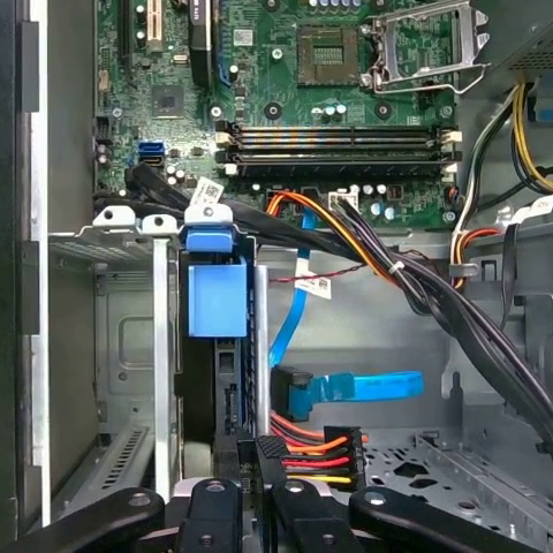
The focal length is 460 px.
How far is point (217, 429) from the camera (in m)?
0.171
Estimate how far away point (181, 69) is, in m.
0.310
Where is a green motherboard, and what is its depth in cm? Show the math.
Position in the image: (290, 60)
Edge pixels: (96, 114), (454, 114)
Size in the image = 454 - 96 = 358 px
True size ≈ 24.4 cm
Distance = focal length × true size / size in the image = 460 × 24.4 / 358 = 31.4 cm
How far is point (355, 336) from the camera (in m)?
0.325
